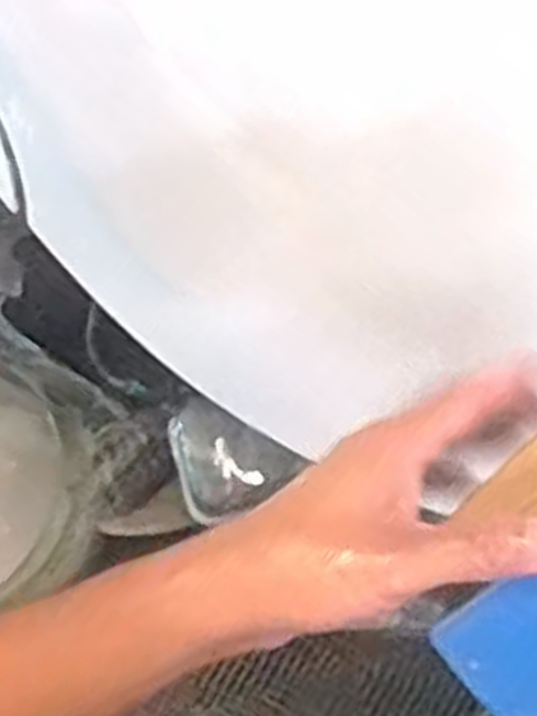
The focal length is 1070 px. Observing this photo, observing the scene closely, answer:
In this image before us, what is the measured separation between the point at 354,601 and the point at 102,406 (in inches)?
33.39

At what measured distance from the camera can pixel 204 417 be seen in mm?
907

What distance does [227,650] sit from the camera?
0.393 m

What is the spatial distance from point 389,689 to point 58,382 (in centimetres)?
54.5

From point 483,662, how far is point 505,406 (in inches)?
4.21

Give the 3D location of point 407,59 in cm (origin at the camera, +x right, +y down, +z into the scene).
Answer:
(8.5, -18.0, 63.7)

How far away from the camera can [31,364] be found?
1161 mm

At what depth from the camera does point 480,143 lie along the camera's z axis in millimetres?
630

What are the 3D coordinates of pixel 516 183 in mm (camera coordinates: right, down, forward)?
(148, -103, 624)

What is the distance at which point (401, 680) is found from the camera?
4.289ft

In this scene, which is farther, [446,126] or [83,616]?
[446,126]

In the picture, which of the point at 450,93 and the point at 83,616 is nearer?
the point at 83,616

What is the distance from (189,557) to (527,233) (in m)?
0.324

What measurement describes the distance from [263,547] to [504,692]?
0.109 meters

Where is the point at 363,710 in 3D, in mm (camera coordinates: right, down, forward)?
(118, 427, 1305)

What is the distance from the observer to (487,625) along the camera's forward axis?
1.315ft

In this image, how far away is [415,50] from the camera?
63.7cm

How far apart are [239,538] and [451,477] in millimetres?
116

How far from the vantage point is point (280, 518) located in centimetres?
39.5

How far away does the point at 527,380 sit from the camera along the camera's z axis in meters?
0.451
